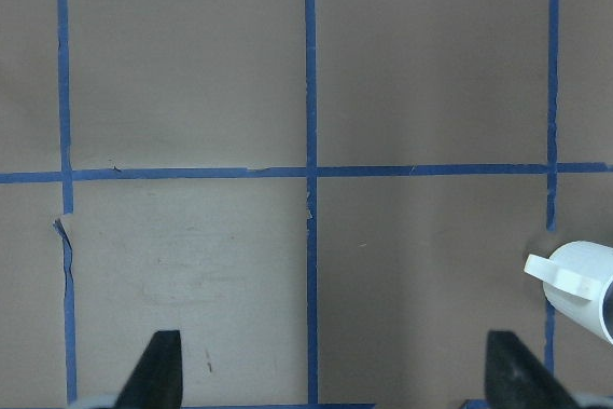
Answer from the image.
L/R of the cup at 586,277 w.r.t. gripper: right
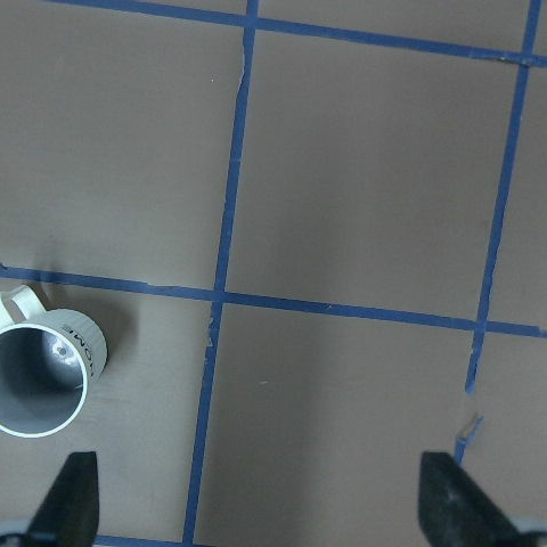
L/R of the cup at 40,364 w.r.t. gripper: left
